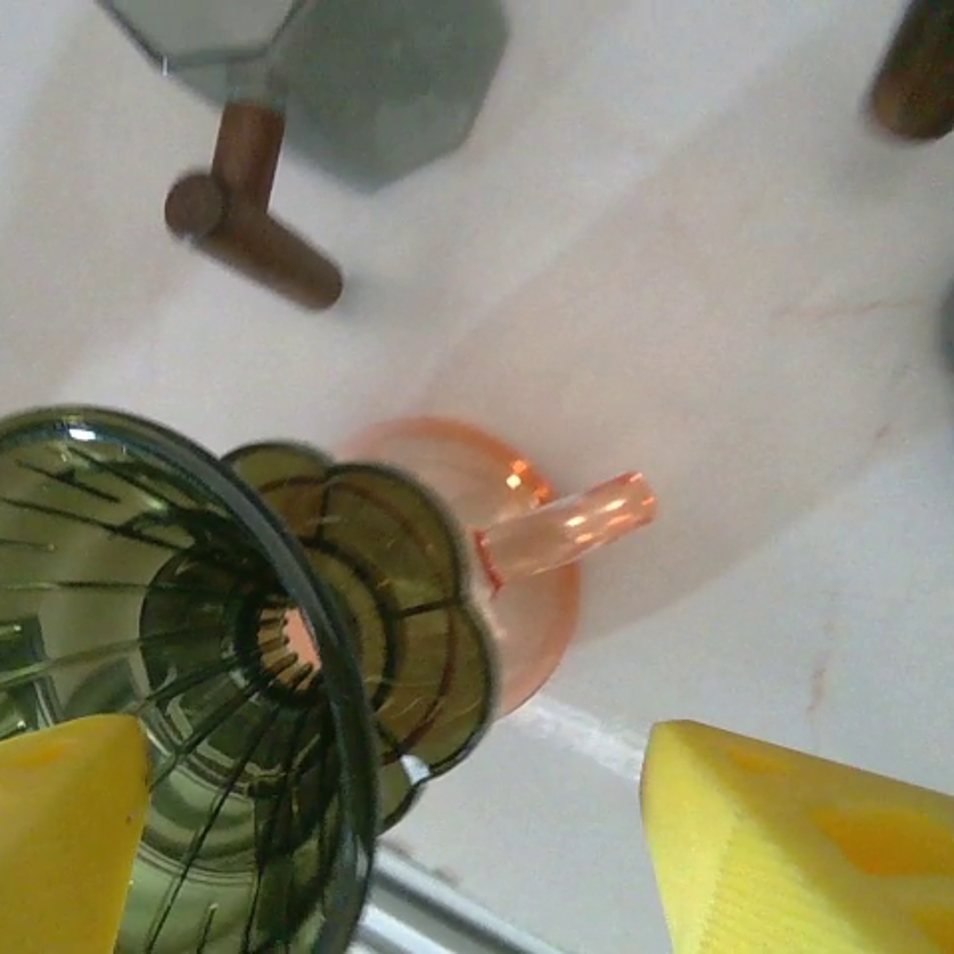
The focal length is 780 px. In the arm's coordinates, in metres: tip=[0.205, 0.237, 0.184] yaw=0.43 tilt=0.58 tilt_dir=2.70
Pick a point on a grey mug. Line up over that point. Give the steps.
Grey mug: at (348, 60)
Where the gripper would land: (598, 566)
Offset right in the picture ≈ -0.053 m
Offset up in the picture ≈ 0.137 m
Picture right, in the arm's axes = (cos(yaw), sin(yaw)) = (cos(0.43), sin(0.43)) = (0.909, 0.417)
Picture up, in the arm's axes = (-sin(yaw), cos(yaw)) = (-0.417, 0.909)
Move = offset right × picture right + offset up × picture up = -0.053 × (0.909, 0.417) + 0.137 × (-0.417, 0.909) = (-0.105, 0.102) m
New position = tip + move = (0.205, 0.237) + (-0.105, 0.102) = (0.100, 0.339) m
Length of the move = √((-0.105)² + 0.102²) = 0.146 m
Lined up before moving (within 0.02 m)? 0.146 ≥ 0.02, so no
